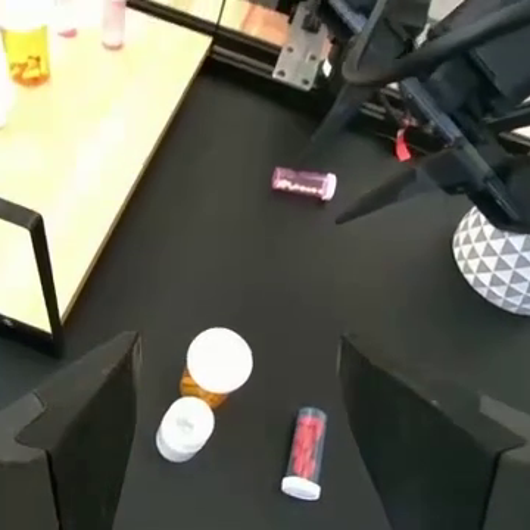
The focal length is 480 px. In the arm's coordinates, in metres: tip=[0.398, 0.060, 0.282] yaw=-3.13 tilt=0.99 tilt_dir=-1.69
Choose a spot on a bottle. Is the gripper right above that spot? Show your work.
Bottle: at (28, 50)
Spot straight below the gripper: (142, 528)
Offset right in the image ≈ -0.138 m
Offset up in the image ≈ 0.368 m
Image right, in the arm's axes = (cos(yaw), sin(yaw)) = (cos(-3.13), sin(-3.13)) = (-1.000, -0.012)
Image up, in the arm's axes = (-sin(yaw), cos(yaw)) = (0.012, -1.000)
Move = offset right × image right + offset up × image up = -0.138 × (-1.000, -0.012) + 0.368 × (0.012, -1.000) = (0.142, -0.366) m
New position = tip + move = (0.398, 0.060) + (0.142, -0.366) = (0.540, -0.306) m
Distance to move = √(0.142² + (-0.366)²) = 0.393 m
Lined up (within 0.02 m)? 0.393 ≥ 0.02, so no
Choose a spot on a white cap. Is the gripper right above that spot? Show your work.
White cap: at (218, 351)
Spot straight below the gripper: (142, 528)
Offset right in the image ≈ 0.040 m
Offset up in the image ≈ 0.102 m
Image right, in the arm's axes = (cos(yaw), sin(yaw)) = (cos(-3.13), sin(-3.13)) = (-1.000, -0.012)
Image up, in the arm's axes = (-sin(yaw), cos(yaw)) = (0.012, -1.000)
Move = offset right × image right + offset up × image up = 0.040 × (-1.000, -0.012) + 0.102 × (0.012, -1.000) = (-0.039, -0.102) m
New position = tip + move = (0.398, 0.060) + (-0.039, -0.102) = (0.359, -0.042) m
Distance to move = √((-0.039)² + (-0.102)²) = 0.109 m
Lined up (within 0.02 m)? 0.109 ≥ 0.02, so no
